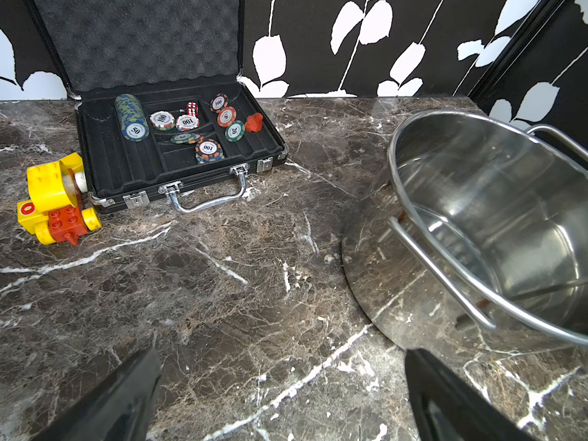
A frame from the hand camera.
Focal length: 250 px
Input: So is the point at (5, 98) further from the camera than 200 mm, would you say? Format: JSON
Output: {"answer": true}
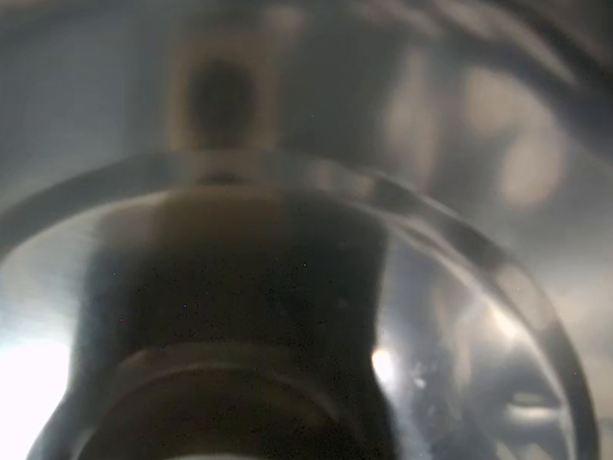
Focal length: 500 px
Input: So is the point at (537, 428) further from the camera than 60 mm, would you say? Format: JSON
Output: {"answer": true}
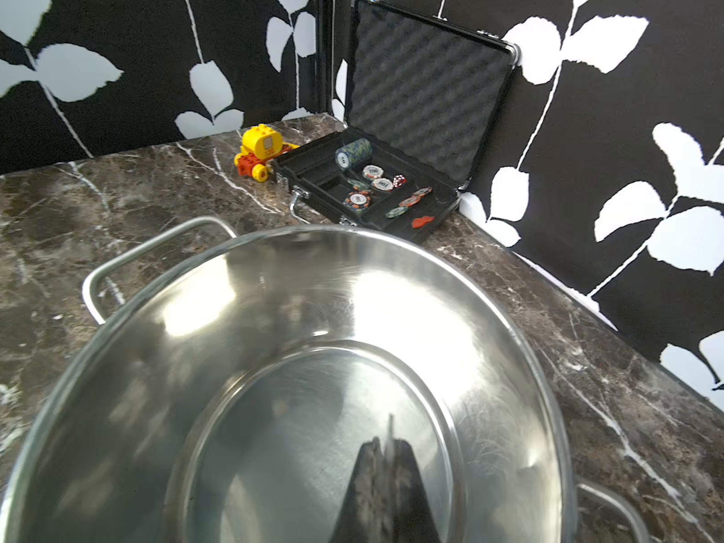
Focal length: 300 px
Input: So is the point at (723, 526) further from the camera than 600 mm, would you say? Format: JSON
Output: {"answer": false}
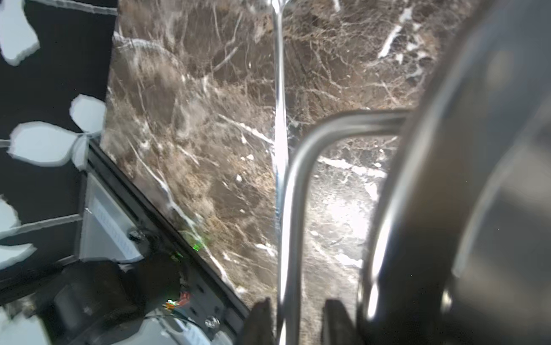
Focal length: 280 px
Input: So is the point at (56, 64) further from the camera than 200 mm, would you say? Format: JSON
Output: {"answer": true}
